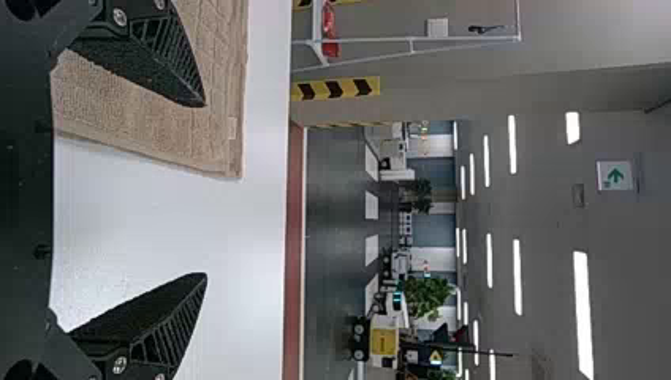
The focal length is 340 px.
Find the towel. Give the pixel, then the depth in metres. (225,87), 0.42m
